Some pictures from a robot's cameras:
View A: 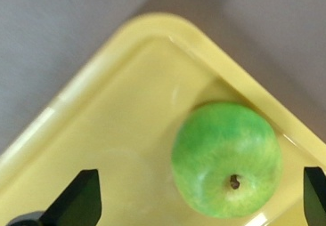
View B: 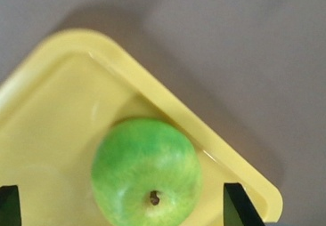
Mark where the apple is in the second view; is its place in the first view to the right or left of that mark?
right

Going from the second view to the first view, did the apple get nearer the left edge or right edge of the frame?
right edge

